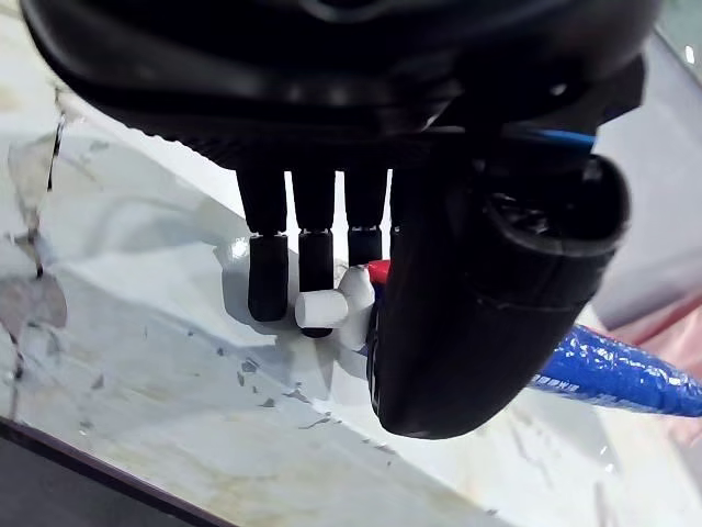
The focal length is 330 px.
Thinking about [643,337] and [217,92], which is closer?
[217,92]

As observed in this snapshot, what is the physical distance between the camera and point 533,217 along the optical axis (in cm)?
4.8

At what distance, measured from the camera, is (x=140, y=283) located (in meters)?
0.133

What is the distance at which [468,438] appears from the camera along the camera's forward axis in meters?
0.181

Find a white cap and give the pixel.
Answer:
[321,310]

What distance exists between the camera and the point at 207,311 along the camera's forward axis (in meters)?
0.141

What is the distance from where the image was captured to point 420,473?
15.2 cm

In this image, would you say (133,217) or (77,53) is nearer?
(77,53)

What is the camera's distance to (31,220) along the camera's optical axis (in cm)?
12.6

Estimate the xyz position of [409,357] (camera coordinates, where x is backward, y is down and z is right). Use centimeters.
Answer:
(-6.4, 1.5, 0.8)

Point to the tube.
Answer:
(614,373)

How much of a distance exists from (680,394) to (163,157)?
0.292 m

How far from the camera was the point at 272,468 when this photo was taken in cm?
16.8

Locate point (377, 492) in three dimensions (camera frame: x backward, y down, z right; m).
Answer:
(-0.165, 0.103, 0.006)

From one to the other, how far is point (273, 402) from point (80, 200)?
0.387 ft

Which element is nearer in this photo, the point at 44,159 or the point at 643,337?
the point at 44,159

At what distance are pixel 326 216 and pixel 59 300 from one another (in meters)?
0.100

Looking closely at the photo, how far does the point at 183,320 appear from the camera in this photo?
132 millimetres

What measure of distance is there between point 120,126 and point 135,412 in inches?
5.97
